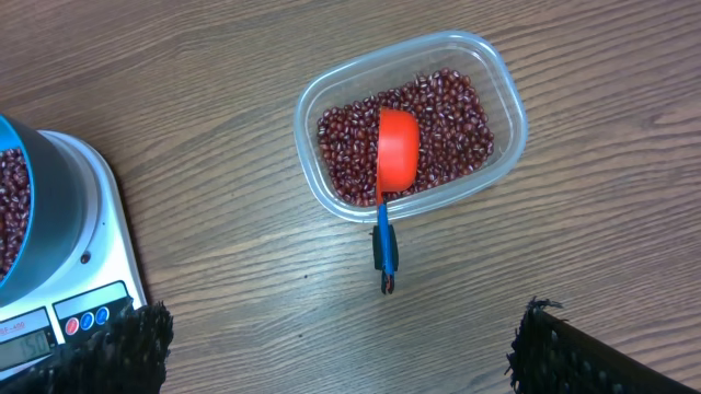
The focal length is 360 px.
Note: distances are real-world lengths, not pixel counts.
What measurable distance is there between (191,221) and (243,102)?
123 millimetres

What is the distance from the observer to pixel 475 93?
0.286 m

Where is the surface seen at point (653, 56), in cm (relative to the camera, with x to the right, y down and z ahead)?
(27.6, -12.5, 31.8)

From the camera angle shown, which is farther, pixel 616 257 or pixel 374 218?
pixel 616 257

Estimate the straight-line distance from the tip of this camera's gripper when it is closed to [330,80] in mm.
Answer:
205

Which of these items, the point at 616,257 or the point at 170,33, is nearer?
the point at 616,257

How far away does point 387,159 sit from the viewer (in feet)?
0.819

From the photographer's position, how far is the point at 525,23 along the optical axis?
0.331m

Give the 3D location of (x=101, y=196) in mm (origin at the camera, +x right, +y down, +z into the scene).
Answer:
(-218, 1, 312)

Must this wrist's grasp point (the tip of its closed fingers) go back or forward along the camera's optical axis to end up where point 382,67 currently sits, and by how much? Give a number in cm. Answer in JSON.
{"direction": "forward", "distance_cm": 17.3}

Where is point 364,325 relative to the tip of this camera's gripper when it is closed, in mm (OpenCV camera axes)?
(15, 78, 213)

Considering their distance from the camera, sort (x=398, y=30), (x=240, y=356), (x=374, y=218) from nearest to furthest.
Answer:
(x=374, y=218) < (x=240, y=356) < (x=398, y=30)

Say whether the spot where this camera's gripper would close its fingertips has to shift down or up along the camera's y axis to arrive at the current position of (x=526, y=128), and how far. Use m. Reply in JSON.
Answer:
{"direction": "up", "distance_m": 0.081}

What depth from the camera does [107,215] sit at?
0.312 m

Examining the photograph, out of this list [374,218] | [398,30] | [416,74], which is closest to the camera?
[374,218]

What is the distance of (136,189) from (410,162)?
10.25 inches

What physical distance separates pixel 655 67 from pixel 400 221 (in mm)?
268

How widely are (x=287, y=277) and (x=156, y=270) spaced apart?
0.123 metres

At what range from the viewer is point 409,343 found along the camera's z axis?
0.303 m

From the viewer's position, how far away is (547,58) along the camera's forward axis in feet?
1.066

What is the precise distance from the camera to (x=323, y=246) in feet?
1.044

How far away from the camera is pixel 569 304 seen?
298 mm

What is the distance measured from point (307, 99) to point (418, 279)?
0.177 meters

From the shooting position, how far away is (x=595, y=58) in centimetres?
32.2

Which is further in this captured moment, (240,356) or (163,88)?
(163,88)

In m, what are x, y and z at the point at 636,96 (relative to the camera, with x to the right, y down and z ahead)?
(0.259, -0.088, 0.315)

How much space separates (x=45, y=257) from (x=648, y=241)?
47.8cm
